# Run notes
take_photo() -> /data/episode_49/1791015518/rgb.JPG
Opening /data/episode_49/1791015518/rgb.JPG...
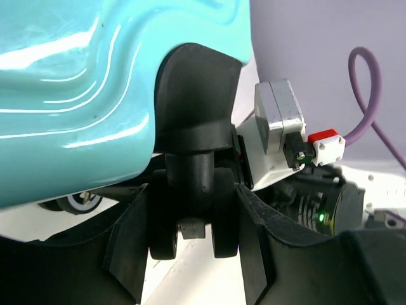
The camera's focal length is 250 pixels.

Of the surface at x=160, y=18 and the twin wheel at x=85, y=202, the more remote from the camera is the twin wheel at x=85, y=202.
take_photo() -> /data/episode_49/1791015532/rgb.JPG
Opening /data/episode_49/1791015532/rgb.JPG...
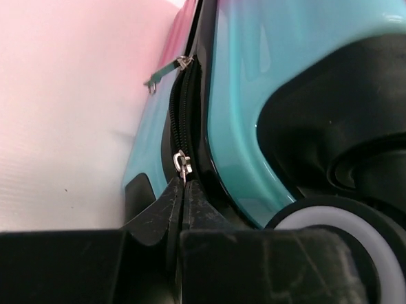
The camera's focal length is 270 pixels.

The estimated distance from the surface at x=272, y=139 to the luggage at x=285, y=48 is 5 centimeters.
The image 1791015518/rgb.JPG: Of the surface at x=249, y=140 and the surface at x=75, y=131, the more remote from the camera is the surface at x=249, y=140.
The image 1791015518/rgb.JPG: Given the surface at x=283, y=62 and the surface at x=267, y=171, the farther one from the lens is the surface at x=283, y=62.
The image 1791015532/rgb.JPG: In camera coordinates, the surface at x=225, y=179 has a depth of 14 centimeters.
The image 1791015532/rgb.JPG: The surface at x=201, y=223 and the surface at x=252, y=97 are 8 centimeters apart.
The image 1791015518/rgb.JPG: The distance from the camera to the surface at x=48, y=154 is 8 centimeters.
